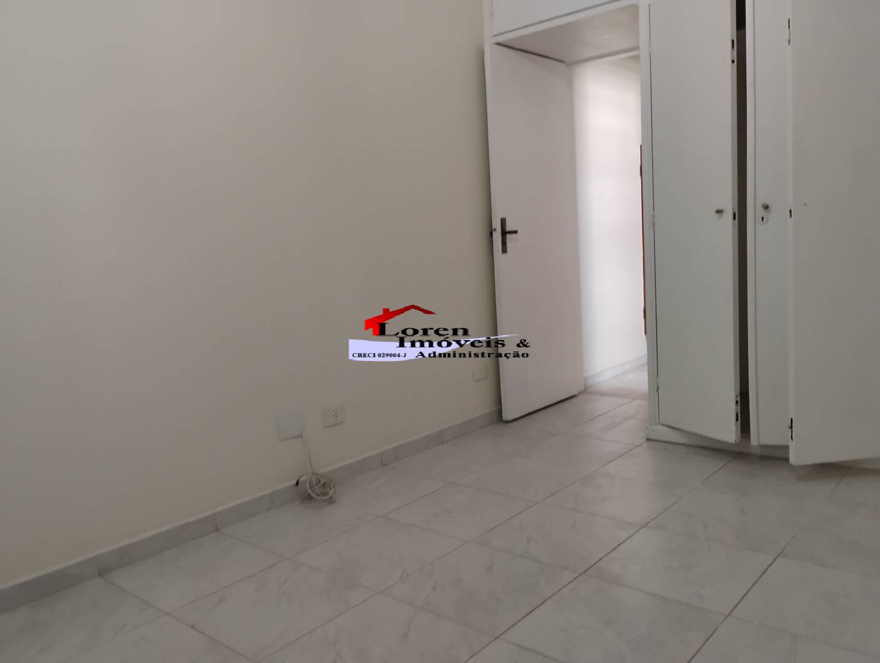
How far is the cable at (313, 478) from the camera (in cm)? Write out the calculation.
Edge pixels: (299, 436), (336, 494)
Physical size ≈ 29.2 cm
Size in pixels = √((336 - 299)² + (494 - 436)²) = 69 px
Focal length ≈ 710 px
Depth = focal length · physical size / size in pixels = 710 · 29.2 / 69 = 300.5 cm
